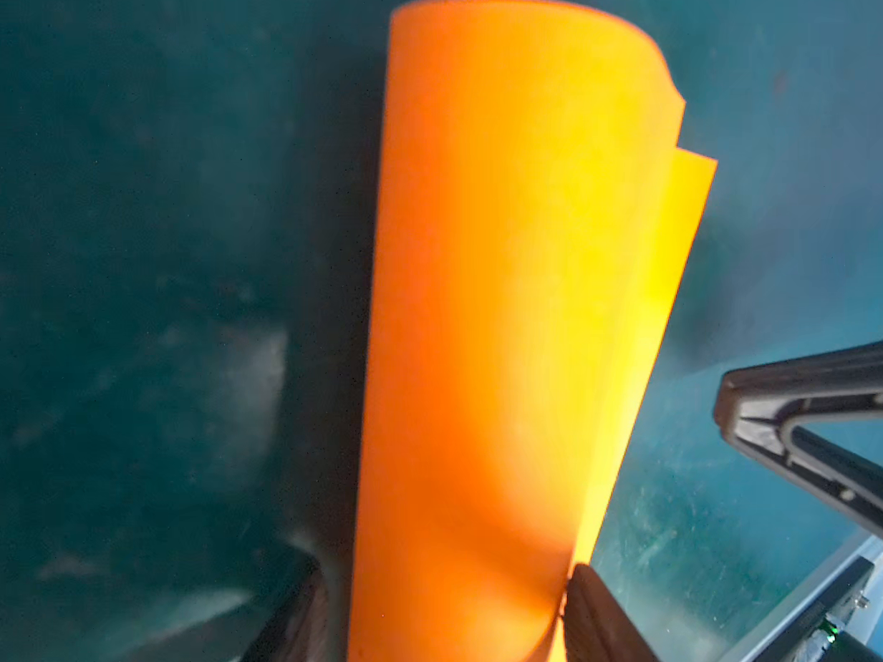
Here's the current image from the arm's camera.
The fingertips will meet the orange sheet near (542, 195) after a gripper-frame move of 12 mm right, 72 mm up and 5 mm back.
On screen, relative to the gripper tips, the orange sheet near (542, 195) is higher.
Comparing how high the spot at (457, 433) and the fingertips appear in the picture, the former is higher.
